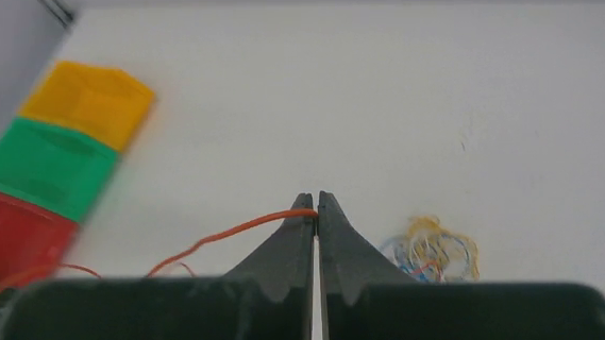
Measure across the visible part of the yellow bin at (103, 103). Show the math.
Actual span ≈ 18.5 cm
Opposite edges: (42, 83), (142, 119)
Apparent span = sqrt((142 - 42)^2 + (119 - 83)^2) = 106 px
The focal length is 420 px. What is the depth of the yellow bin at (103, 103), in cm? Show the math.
Depth = focal length * actual span / apparent span = 420 * 18.5 / 106 = 73.3 cm
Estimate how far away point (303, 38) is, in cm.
77.2
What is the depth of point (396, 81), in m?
0.691
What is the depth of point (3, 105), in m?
0.835
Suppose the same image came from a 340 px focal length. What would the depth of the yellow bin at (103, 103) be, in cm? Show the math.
Depth = focal length * actual span / apparent span = 340 * 18.5 / 106 = 59.3 cm
